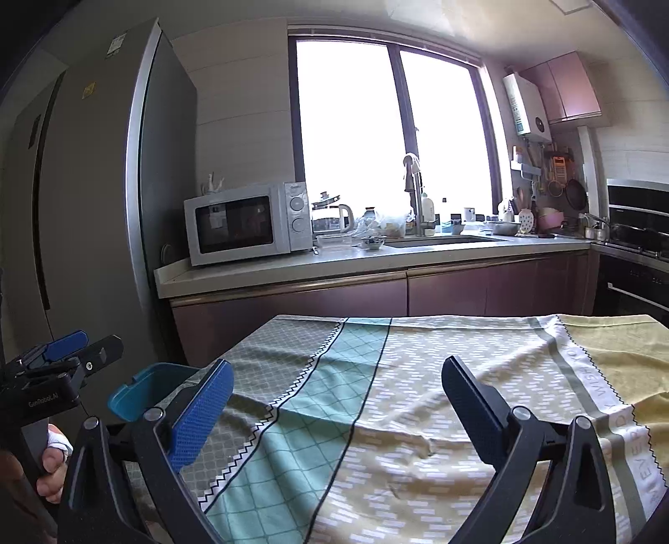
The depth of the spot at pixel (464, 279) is thirty-two inches.
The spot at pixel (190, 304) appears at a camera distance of twenty-six inches.
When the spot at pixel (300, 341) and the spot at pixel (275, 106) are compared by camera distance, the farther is the spot at pixel (275, 106).
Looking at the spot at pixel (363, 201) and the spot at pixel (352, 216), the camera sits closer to the spot at pixel (352, 216).
